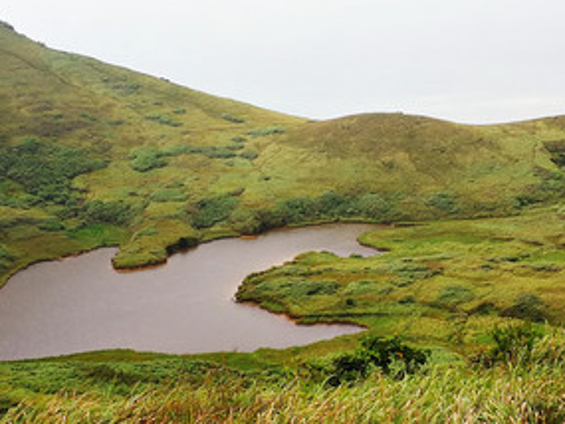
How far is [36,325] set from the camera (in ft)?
250

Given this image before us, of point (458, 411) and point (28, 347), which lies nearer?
point (458, 411)

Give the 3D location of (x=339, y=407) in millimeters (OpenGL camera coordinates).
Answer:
(882, -2867, -9101)

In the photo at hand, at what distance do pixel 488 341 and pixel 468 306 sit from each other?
11684 mm

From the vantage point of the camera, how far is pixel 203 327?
71.2 m

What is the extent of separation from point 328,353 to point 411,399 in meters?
48.3

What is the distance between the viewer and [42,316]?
79.7m

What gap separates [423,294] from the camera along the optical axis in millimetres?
71601

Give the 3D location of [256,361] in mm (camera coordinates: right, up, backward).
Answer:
(-1888, -12952, -54896)

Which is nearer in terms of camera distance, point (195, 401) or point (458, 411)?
point (458, 411)

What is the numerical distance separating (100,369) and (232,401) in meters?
43.5

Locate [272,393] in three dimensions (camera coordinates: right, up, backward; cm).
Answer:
(-10, -309, -1079)

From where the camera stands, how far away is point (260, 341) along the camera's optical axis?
66379 mm

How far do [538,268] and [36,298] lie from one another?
6485 centimetres

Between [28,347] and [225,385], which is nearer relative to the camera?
[225,385]

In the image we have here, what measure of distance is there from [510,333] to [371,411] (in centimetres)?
2661

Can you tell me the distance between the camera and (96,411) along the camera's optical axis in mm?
10616

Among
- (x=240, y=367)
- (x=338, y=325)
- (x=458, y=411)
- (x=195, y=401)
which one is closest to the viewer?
(x=458, y=411)

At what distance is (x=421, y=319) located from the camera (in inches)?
2530

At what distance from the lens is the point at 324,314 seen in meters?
71.9

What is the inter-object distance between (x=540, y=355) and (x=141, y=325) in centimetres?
6256

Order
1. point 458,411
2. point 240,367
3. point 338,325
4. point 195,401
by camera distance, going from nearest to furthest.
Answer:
point 458,411
point 195,401
point 240,367
point 338,325

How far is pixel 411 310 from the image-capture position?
68.4 meters
